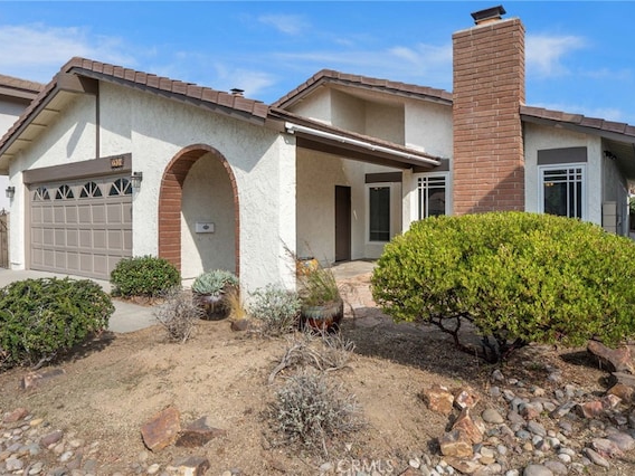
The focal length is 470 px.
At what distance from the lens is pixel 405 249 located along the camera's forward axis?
510cm

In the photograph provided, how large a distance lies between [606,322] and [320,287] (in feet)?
11.3

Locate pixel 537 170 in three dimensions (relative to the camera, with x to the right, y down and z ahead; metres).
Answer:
(5.19, -1.60, 11.08)

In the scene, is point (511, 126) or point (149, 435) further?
point (511, 126)

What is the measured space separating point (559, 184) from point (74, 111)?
40.5ft

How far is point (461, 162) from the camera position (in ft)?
39.1

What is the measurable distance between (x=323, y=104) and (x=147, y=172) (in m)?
6.18

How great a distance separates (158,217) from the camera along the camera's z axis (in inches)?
393

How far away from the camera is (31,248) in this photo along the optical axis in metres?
14.5

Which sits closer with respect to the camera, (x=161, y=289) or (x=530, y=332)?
(x=530, y=332)

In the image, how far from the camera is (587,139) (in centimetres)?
1033

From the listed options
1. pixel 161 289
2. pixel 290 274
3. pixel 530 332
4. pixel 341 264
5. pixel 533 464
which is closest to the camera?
pixel 533 464

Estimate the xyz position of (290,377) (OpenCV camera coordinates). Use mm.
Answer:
(-274, 1395, 4699)

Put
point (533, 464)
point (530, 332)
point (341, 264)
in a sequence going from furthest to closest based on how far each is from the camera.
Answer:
point (341, 264) → point (530, 332) → point (533, 464)

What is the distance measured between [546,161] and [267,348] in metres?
8.46

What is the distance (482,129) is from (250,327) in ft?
26.2

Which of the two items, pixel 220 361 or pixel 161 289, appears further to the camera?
pixel 161 289

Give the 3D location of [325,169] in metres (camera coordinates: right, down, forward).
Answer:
(0.25, -2.03, 13.84)

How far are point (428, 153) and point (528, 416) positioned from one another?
955 cm

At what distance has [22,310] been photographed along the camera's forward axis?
5.52m

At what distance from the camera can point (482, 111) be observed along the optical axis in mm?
11570

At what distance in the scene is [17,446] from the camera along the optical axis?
159 inches

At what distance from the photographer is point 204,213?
35.8 ft
